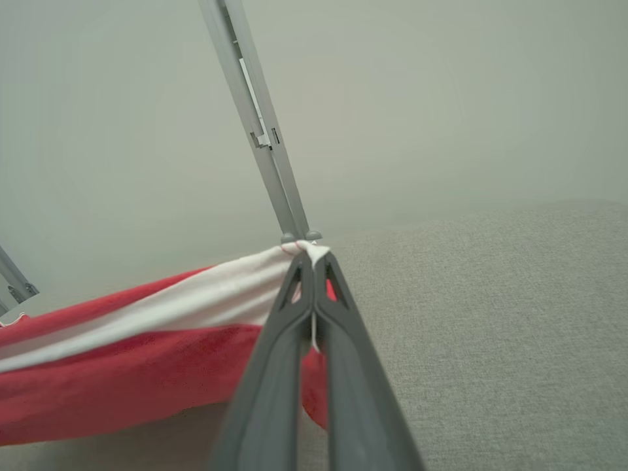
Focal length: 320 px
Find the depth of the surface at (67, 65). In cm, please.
approx. 69.8 cm

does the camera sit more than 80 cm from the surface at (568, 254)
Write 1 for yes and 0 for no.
0

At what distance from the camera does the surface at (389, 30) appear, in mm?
approx. 582 mm

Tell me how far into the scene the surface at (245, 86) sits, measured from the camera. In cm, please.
approx. 67.4 cm

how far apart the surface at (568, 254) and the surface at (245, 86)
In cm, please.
approx. 62.3 cm

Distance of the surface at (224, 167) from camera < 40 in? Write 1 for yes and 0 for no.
1

